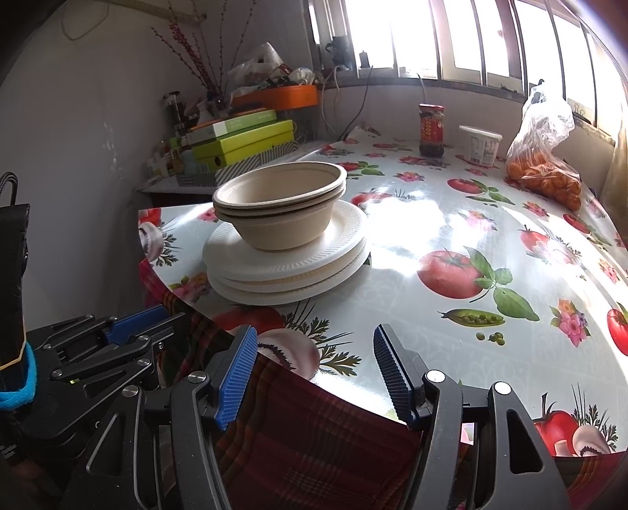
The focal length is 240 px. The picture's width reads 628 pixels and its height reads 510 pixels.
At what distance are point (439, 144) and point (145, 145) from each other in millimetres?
1147

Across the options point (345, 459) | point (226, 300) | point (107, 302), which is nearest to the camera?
point (345, 459)

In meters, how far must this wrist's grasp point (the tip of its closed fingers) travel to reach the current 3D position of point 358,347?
0.045

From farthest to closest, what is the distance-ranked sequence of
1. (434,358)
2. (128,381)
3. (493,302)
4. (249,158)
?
(249,158) > (493,302) > (434,358) > (128,381)

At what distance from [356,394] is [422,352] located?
0.054 metres

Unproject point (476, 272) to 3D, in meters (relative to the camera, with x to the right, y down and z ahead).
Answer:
(0.156, 0.006, 0.193)

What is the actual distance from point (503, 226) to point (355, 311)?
24.5cm

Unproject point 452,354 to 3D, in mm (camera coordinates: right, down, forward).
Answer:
(96, 60, 138)

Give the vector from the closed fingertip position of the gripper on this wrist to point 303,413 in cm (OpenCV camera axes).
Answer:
(-0.7, 5.7, 0.4)

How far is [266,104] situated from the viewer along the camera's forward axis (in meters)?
0.629

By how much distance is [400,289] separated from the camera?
194mm

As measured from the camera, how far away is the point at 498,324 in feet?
0.478

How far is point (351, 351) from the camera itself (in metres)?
0.156

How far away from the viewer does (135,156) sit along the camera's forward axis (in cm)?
77.7

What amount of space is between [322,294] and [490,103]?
0.745m

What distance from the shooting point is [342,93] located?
0.666m

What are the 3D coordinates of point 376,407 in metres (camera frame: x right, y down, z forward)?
(0.037, 0.082, 0.121)

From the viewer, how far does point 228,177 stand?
53.5 cm

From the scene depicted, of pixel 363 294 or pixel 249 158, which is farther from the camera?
pixel 249 158

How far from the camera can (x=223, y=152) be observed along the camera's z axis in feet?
1.646

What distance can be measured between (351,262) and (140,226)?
264mm

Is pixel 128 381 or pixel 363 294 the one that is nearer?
pixel 128 381

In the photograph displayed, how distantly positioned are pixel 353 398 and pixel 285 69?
36.20 inches

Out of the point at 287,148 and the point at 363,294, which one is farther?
the point at 287,148

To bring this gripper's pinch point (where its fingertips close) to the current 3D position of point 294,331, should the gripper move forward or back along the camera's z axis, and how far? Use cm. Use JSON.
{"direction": "forward", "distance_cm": 4.7}

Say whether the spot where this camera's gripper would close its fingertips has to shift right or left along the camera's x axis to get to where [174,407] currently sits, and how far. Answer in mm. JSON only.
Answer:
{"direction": "left", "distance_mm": 45}

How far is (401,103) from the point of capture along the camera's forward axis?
0.598m
